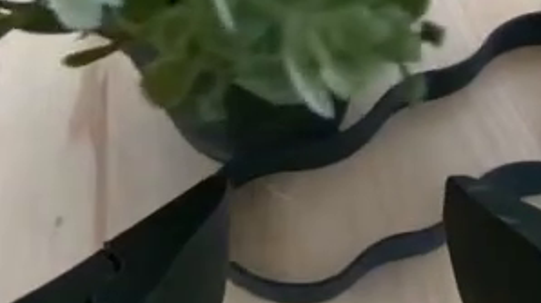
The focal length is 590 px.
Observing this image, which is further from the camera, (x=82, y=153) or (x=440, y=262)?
(x=82, y=153)

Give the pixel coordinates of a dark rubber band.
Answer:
(458, 160)

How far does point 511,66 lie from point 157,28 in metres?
0.172

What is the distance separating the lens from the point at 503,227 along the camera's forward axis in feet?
0.275

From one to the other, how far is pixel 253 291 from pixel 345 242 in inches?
1.20

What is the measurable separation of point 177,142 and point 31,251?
56 millimetres

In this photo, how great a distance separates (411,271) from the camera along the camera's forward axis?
0.554ft

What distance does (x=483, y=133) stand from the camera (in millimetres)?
191

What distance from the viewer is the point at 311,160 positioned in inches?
7.45

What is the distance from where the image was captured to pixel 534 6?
0.718ft

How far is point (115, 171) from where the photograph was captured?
0.198 metres

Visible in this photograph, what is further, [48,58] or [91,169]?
[48,58]

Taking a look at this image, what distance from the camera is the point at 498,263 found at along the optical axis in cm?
8.6

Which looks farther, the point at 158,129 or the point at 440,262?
the point at 158,129

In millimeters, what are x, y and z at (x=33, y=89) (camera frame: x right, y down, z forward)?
(-90, -24, 222)

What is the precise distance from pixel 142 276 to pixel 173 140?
0.136 meters

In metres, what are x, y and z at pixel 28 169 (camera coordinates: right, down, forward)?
(-0.083, 0.006, 0.202)

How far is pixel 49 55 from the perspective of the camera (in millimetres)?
232
